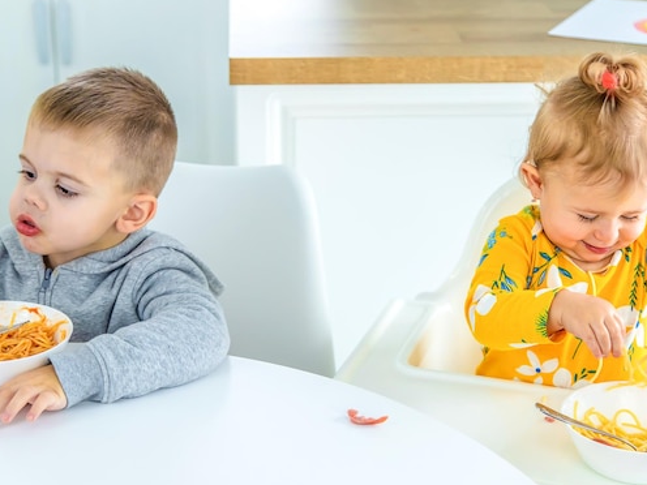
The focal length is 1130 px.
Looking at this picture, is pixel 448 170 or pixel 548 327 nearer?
pixel 548 327

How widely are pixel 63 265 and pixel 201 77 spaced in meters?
1.29

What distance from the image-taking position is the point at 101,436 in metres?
1.04

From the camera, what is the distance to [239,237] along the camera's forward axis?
5.37 feet

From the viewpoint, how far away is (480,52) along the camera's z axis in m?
2.15

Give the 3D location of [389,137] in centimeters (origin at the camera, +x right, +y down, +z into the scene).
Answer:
(13, -21, 225)

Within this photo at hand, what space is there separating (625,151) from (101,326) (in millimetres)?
680

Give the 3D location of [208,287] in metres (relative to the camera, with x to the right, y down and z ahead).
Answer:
(-0.14, 0.06, 1.39)

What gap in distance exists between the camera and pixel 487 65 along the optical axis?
214cm

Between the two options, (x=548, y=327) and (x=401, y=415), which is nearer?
(x=401, y=415)

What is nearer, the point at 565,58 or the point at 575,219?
the point at 575,219

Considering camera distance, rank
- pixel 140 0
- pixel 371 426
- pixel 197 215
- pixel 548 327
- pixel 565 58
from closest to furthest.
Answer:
pixel 371 426, pixel 548 327, pixel 197 215, pixel 565 58, pixel 140 0

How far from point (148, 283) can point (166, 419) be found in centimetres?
31

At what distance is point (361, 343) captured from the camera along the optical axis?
149 cm

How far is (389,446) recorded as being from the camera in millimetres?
1048

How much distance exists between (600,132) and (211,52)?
53.7 inches

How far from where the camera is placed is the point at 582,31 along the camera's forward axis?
7.50ft

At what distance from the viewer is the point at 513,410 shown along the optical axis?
51.7 inches

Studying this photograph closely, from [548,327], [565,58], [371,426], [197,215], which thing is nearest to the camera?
[371,426]

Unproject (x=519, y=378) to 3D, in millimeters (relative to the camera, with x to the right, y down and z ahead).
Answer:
(271, 188, 1562)

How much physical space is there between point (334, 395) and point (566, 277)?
52 cm

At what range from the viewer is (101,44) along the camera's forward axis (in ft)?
8.48

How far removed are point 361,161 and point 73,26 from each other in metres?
0.78
